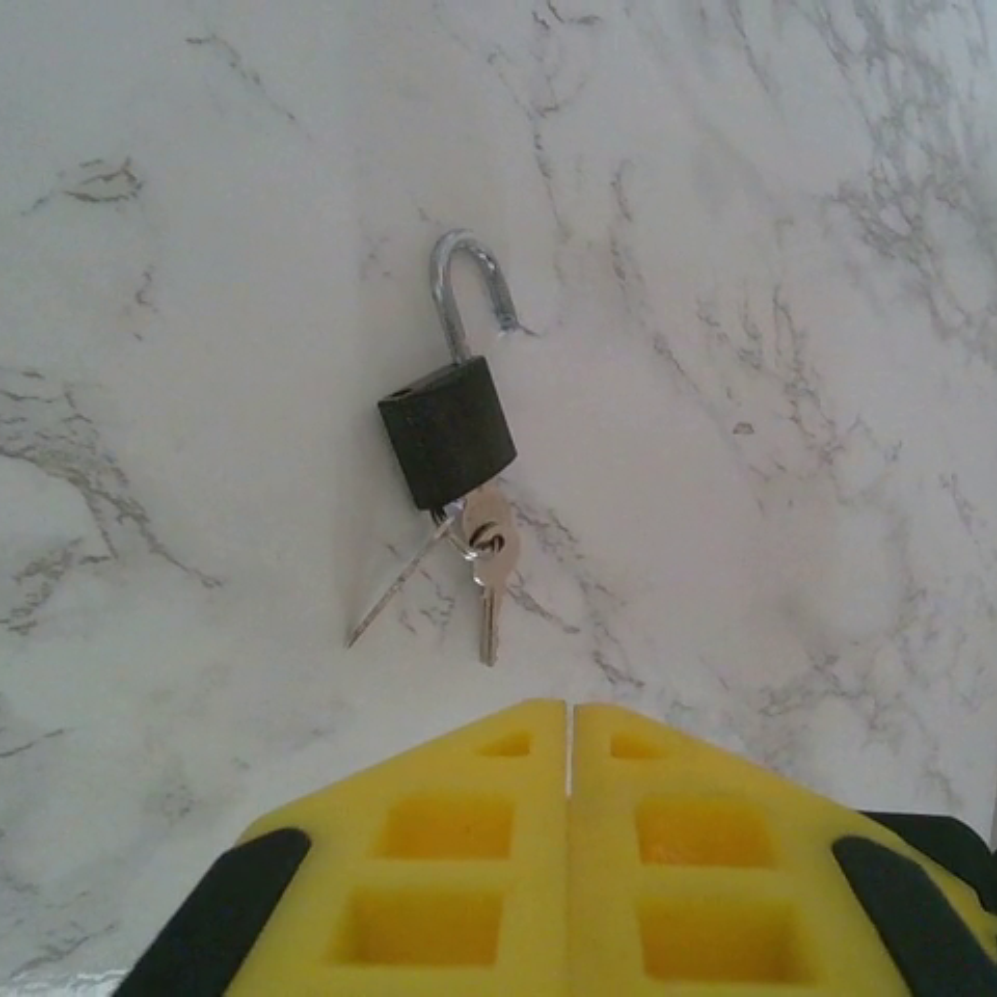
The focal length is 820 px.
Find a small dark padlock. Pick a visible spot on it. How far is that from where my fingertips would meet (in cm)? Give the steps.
Where the fingertips would meet: at (570, 748), depth ≈ 9.5 cm
Small dark padlock: at (447, 426), depth ≈ 19.2 cm
Ahead = object depth − fingertip depth = 19.2 − 9.5 = 9.7 cm
Right of the fingertips ≈ -2.8 cm
Down from the fingertips ≈ -4.6 cm
Straight-line distance = √(ahead² + right² + down²) = √(9.7² + (-2.8)² + (-4.6)²) = 11.1 cm
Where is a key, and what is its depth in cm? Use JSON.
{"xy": [447, 520], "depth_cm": 19.5}
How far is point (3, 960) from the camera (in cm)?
14.0
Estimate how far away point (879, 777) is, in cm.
42.2
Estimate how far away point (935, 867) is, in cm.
11.8
